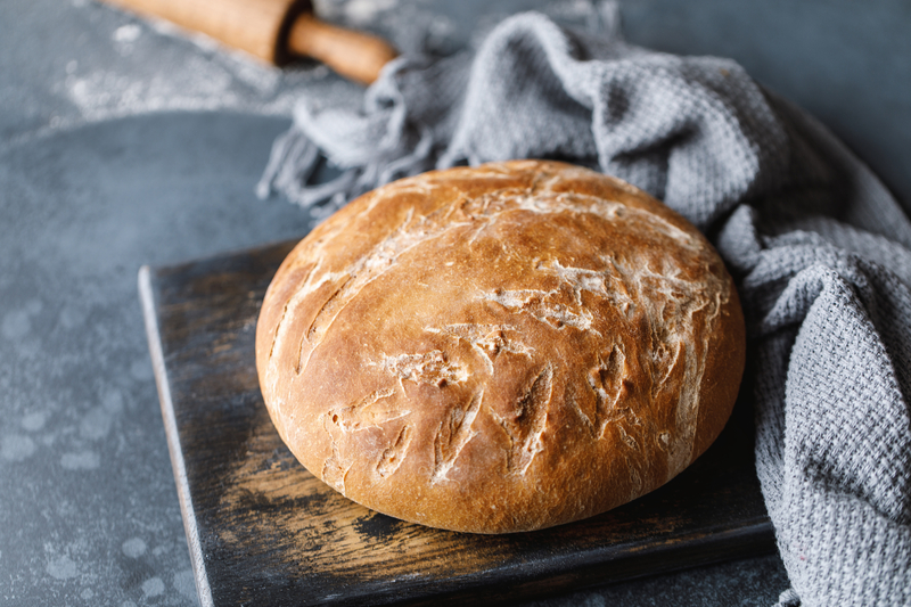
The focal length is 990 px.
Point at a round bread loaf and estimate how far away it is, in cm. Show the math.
Location: (499, 345)
Opposite edges: (256, 359), (741, 335)
Size in the image = √((741 - 256)² + (359 - 335)²) = 486 px
Actual size ≈ 21.8 cm
Distance from the camera = focal length × actual size / size in the image = 990 × 21.8 / 486 = 44.4 cm
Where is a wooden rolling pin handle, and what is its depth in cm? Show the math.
Location: (339, 48)
Opposite edges: (289, 31), (385, 64)
Size in the image = √((385 - 289)² + (64 - 31)²) = 102 px
Actual size ≈ 7.6 cm
Distance from the camera = focal length × actual size / size in the image = 990 × 7.6 / 102 = 73.8 cm
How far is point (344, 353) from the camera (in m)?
0.44
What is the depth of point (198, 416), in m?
0.50
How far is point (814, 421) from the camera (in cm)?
44.9
